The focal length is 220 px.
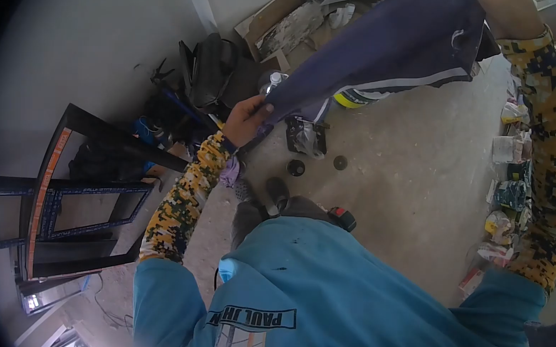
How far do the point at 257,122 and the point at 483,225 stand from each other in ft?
8.119

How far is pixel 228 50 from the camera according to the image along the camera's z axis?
2.879ft

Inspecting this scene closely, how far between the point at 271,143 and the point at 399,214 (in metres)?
1.066

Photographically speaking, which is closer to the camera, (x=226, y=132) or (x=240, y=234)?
(x=226, y=132)

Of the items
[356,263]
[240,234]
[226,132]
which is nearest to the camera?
[356,263]

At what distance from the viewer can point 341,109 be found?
52.44 inches

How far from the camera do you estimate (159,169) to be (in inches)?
49.89

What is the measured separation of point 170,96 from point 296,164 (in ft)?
2.715

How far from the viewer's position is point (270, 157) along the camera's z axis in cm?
139.0

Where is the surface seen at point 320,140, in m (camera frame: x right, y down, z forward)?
(0.263, -0.204, 1.332)

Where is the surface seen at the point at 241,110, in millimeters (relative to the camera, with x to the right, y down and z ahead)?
(-67, -113, 381)

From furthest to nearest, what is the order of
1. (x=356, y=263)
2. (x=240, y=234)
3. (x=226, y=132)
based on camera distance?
(x=240, y=234) > (x=226, y=132) > (x=356, y=263)

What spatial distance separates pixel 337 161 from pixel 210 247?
1.056 meters

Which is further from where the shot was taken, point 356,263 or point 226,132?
point 226,132

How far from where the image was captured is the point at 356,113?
4.443 feet

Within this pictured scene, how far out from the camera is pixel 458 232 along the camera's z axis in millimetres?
1474

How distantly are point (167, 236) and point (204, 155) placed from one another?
150 millimetres

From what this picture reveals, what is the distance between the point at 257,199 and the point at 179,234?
101.5 cm

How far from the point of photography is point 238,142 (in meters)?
0.381

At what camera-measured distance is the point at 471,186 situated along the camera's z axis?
145.1cm

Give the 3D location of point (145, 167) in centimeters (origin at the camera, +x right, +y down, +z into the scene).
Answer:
(-81.0, -3.9, 115.0)

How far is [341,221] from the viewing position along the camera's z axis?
59.4 cm
